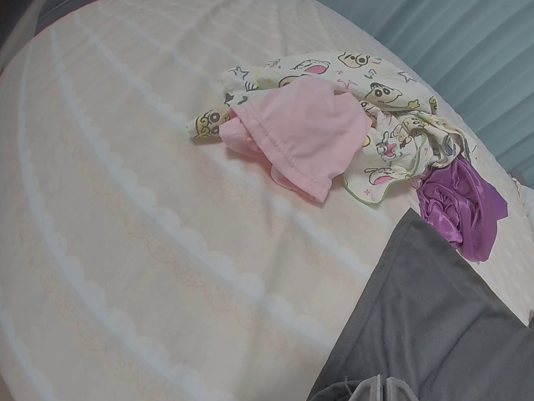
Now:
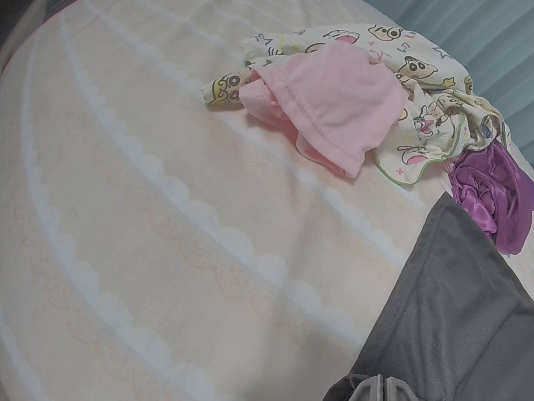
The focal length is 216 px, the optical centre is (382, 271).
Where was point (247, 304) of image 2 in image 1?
[232, 315]
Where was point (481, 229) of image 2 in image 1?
[447, 240]
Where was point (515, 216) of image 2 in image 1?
[479, 226]
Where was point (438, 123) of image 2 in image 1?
[402, 145]
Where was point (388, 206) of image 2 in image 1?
[355, 225]
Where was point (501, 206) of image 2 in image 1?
[465, 218]
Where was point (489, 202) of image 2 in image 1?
[453, 215]
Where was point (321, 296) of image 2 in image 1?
[294, 307]
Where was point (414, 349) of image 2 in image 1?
[379, 351]
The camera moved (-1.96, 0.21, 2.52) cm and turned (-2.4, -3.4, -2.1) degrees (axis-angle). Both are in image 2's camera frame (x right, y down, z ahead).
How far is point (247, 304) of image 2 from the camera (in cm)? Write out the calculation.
Match in image 1: (232, 315)
Lens distortion: too large to triangulate
Depth by eye ≈ 11.2 cm
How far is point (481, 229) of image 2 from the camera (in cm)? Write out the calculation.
Match in image 1: (447, 240)
Lens distortion: too large to triangulate
Depth by eye ≈ 26.4 cm
